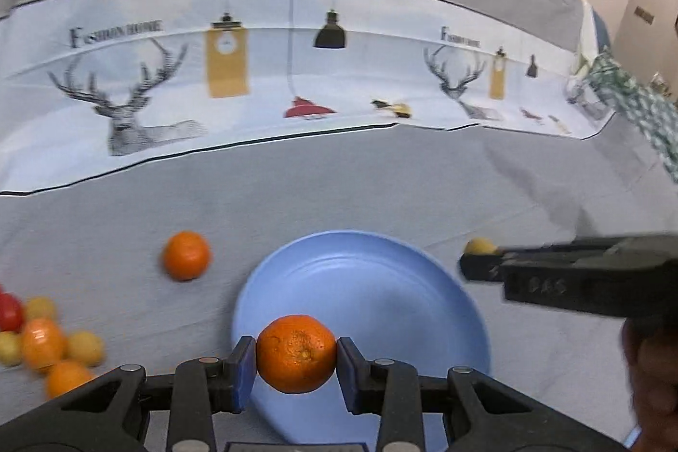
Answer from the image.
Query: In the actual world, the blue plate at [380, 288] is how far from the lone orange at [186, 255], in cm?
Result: 17 cm.
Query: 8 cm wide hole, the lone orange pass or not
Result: Yes.
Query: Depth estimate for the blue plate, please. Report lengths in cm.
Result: 31 cm.
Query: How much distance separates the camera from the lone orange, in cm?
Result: 28 cm.
